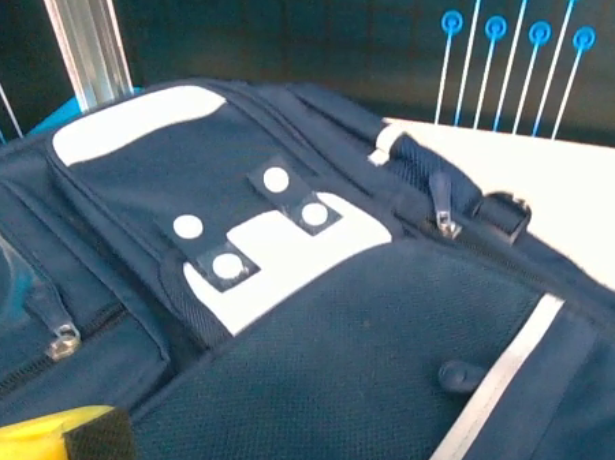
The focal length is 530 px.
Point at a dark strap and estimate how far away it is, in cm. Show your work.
Location: (506, 214)
Edge pixels: (481, 198), (526, 230)
Size in the image = sqrt((526 - 481)^2 + (230 - 198)^2) = 55 px
Real size ≈ 3.2 cm
Depth = focal length * real size / size in the image = 530 * 3.2 / 55 = 30.8 cm
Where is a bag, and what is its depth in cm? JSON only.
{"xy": [417, 393], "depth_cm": 21.5}
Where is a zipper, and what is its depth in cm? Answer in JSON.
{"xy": [69, 339], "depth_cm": 22.3}
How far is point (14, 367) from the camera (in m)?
0.21
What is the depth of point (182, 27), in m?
0.48
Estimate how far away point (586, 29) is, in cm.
43.6
